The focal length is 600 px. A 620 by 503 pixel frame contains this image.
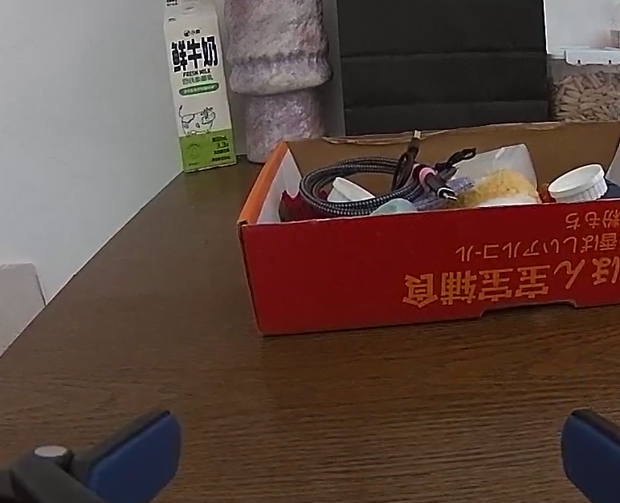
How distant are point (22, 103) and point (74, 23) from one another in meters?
0.16

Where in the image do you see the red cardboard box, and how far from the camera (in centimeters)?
(496, 268), 32.8 centimeters

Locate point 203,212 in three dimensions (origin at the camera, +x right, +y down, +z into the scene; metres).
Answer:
(-0.111, -0.041, 0.620)

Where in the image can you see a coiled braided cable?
(352, 184)

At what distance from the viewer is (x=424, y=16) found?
0.68 metres

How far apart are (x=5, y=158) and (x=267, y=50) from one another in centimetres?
53.1

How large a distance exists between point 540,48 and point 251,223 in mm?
507

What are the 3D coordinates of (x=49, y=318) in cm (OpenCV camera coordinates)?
(-19.9, 4.9, 42.4)

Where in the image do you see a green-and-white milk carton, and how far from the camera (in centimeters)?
[201,84], 75.5 centimeters

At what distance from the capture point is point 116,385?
0.33 m

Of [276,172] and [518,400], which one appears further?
[276,172]

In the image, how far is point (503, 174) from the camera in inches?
15.85

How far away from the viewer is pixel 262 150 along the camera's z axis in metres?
0.77

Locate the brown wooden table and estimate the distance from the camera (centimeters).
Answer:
(418,397), 28.8 centimeters

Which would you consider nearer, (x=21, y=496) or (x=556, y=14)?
(x=21, y=496)

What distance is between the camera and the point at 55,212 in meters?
0.96

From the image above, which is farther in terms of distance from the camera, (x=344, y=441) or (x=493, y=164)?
(x=493, y=164)

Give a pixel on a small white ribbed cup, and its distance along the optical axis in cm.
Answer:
(578, 184), 37.5 cm

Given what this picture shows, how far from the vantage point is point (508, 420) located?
10.23 inches

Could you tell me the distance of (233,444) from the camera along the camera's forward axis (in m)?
0.27

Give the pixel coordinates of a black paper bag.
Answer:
(441, 10)

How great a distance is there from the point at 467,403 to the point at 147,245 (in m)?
0.36

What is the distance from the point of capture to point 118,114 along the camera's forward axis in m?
0.88
